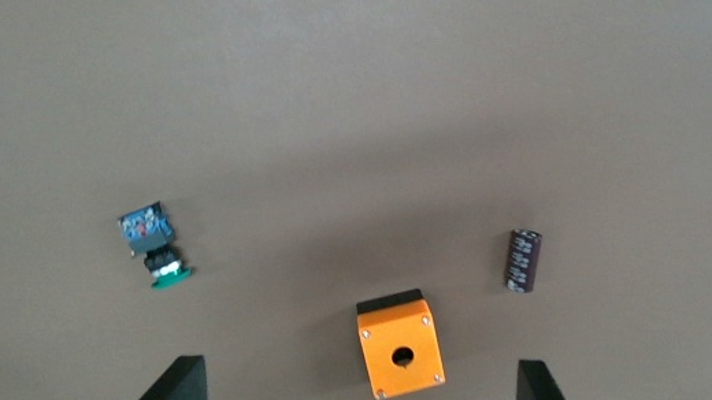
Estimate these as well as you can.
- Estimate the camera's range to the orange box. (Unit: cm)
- I'd estimate 51.1 centimeters.
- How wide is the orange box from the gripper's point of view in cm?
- 7.3 centimeters, roughly.
